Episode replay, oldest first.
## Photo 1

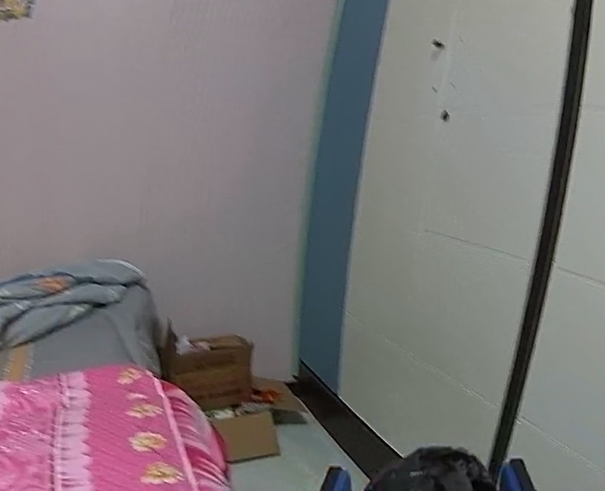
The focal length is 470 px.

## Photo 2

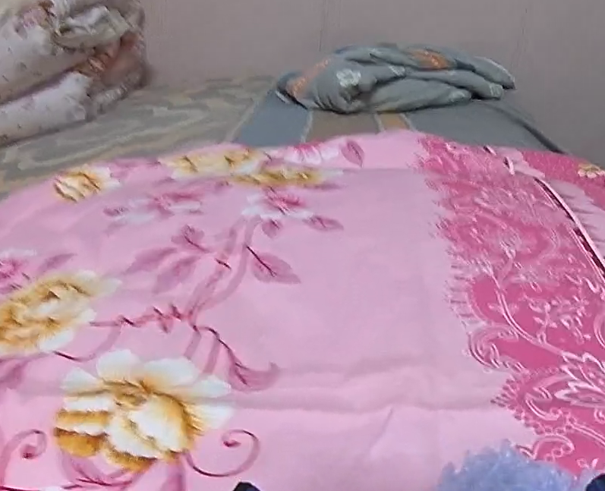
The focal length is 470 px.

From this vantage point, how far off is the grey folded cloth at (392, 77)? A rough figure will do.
0.9 metres
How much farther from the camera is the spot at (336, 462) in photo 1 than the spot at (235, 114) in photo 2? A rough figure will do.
0.5 metres
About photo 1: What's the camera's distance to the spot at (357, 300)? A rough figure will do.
1.5 metres
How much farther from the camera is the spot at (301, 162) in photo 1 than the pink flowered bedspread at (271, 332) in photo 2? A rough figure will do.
1.6 metres
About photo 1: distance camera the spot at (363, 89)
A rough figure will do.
1.5 metres
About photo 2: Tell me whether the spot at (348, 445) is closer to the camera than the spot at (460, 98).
yes
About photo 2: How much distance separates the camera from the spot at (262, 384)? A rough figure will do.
0.2 metres
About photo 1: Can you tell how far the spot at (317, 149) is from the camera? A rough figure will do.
1.8 metres
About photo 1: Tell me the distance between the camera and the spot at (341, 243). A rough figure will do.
1.6 metres
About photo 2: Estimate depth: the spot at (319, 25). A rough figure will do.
1.4 metres
